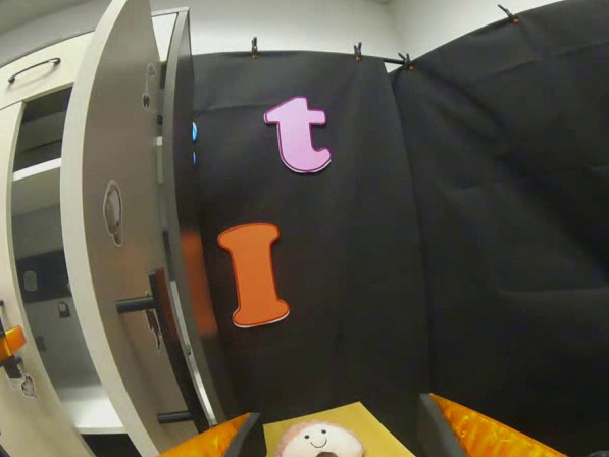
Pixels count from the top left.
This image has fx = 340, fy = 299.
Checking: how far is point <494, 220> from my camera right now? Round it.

About 0.90 meters.

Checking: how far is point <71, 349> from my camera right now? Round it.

About 0.60 meters.

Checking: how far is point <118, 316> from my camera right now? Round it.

About 0.19 meters.

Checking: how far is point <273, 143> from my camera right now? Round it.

About 0.97 meters.

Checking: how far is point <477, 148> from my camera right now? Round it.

About 0.94 meters.

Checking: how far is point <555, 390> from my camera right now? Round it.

About 0.66 meters.

